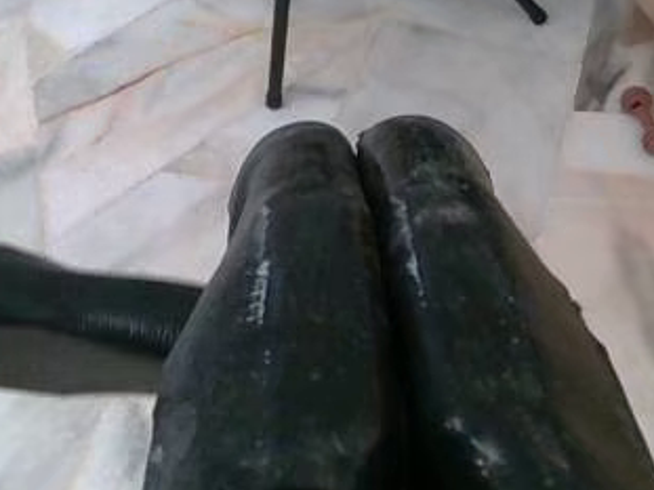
- Distance of the spot at (339, 36) from the lens (meters)? Leave out the unit.
= 1.30
- Distance of the spot at (17, 202) from the lens (meters)? Leave out the unit.
= 1.20
- Distance of the spot at (278, 97) from the lens (meters)? Leave out the unit.
= 1.22
- Distance of the spot at (17, 228) from the lens (meters)? Leave out the unit.
= 1.18
- Distance of the spot at (194, 173) from the lens (meters)? Leave out the unit.
= 1.19
- Distance of the spot at (219, 55) from the lens (meters)? Leave out the unit.
= 1.32
